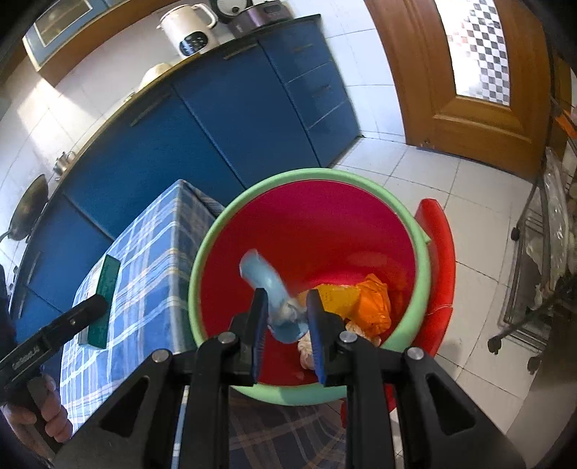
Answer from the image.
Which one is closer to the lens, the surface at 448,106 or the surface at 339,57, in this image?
The surface at 448,106 is in front.

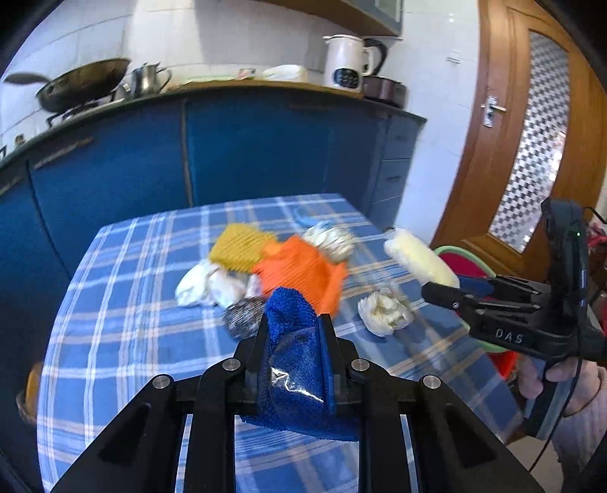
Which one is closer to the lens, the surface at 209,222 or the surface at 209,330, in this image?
The surface at 209,330 is in front.

